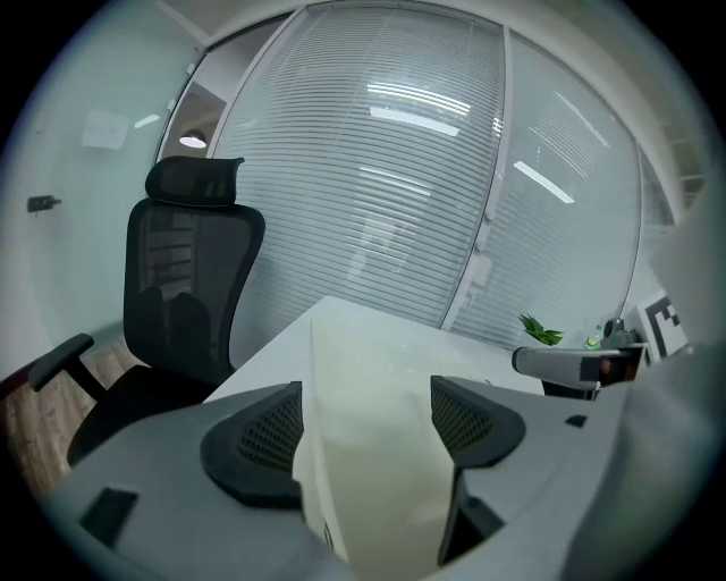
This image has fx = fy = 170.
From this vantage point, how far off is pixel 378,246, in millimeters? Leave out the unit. 488
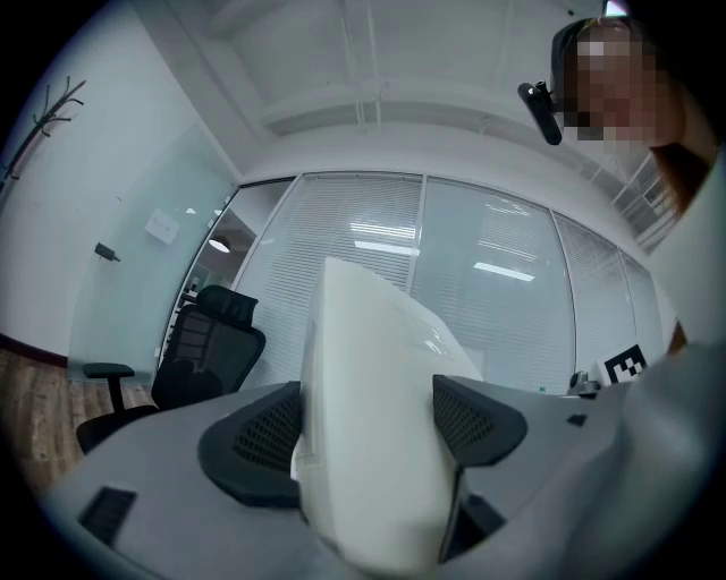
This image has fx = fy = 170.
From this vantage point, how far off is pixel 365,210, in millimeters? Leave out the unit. 1043
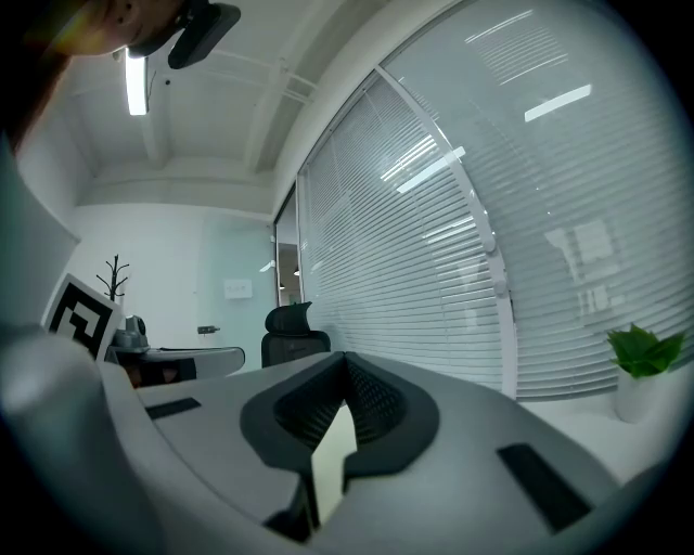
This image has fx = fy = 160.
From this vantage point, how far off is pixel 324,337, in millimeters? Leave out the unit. 639
